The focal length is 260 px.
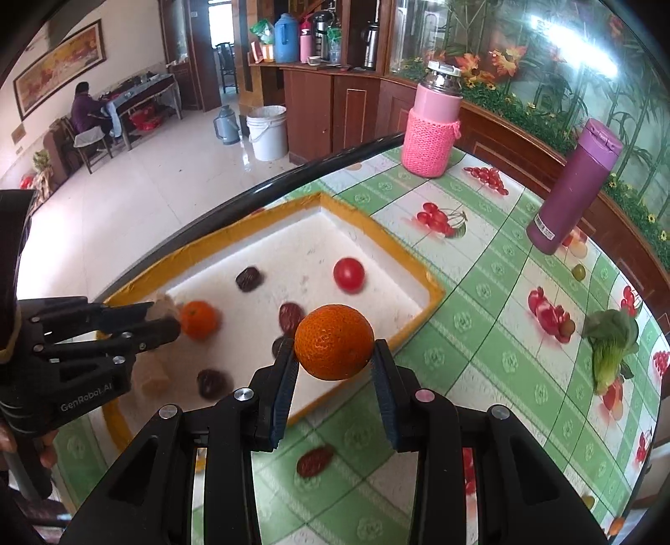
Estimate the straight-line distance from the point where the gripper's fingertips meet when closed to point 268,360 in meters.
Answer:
0.100

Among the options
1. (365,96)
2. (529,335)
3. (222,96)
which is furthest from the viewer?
(222,96)

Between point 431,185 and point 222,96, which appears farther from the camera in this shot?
point 222,96

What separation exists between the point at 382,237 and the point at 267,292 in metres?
0.122

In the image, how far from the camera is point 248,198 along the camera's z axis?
0.314m

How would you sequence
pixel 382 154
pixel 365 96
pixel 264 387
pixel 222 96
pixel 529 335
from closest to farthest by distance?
pixel 264 387 < pixel 529 335 < pixel 382 154 < pixel 365 96 < pixel 222 96

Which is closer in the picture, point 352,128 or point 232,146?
point 352,128

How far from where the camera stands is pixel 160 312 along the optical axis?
160 millimetres

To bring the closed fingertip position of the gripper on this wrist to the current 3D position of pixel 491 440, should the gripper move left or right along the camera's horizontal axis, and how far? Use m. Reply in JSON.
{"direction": "right", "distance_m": 0.044}

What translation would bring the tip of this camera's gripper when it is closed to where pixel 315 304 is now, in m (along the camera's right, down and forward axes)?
(-0.017, -0.014, 0.108)

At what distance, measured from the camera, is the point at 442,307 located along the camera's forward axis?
0.240 m

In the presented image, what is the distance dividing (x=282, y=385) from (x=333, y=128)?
57.92 inches

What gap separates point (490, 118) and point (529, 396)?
105.6cm

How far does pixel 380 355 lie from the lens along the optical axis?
10.4cm

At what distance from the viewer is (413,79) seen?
907mm

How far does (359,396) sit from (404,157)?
13.86 inches

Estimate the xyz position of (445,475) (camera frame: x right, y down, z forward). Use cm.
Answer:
(2.6, 4.4, 4.2)

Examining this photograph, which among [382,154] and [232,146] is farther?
[232,146]

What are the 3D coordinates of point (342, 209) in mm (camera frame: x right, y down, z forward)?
(10, -75, 270)

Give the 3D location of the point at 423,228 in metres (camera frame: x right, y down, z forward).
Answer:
(0.113, -0.064, 0.302)

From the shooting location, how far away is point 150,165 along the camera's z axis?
1.857m

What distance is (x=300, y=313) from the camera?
219 mm

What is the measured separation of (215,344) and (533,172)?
120.1cm

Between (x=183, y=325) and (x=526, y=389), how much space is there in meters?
0.334

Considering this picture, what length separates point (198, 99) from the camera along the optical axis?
2.540 metres

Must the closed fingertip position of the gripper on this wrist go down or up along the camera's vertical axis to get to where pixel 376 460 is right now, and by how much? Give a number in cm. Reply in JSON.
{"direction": "down", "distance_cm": 10.3}

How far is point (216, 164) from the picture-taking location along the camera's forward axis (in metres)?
1.752
